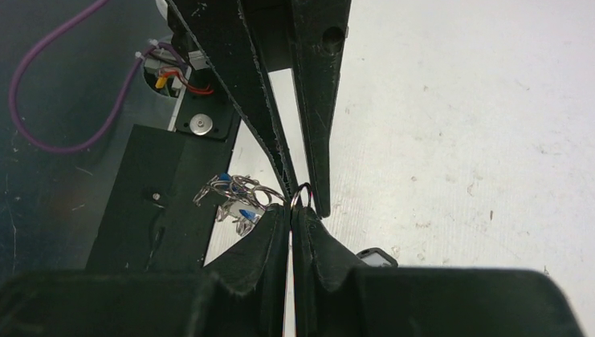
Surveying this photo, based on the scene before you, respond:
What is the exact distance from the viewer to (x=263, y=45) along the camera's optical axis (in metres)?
0.122

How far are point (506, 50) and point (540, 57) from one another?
54 mm

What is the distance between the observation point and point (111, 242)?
0.411 m

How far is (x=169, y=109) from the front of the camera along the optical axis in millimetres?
465

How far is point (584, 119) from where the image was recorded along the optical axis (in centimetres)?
49.7

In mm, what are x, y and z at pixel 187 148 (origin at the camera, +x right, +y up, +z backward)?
(-141, 25, -448)

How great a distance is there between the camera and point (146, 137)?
0.448 metres

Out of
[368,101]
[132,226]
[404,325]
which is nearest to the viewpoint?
[404,325]

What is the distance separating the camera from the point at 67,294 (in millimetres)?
32

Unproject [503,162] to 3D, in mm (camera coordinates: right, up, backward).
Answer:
(279, 8, -471)

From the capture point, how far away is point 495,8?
0.543 meters

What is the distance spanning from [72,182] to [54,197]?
0.090ft

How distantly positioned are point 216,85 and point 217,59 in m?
0.365

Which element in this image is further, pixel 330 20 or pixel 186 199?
pixel 186 199

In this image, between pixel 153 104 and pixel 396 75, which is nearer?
pixel 153 104

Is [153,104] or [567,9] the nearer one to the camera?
[153,104]

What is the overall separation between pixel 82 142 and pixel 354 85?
370 millimetres

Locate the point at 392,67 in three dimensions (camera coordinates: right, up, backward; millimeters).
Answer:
(137, 145, -503)

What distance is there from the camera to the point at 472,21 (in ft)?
1.750

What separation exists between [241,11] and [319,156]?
0.198 ft

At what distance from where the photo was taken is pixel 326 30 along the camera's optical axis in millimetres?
113

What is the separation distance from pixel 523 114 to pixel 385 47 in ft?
0.716

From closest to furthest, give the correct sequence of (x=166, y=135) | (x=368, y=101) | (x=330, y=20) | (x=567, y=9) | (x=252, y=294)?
(x=252, y=294), (x=330, y=20), (x=166, y=135), (x=368, y=101), (x=567, y=9)
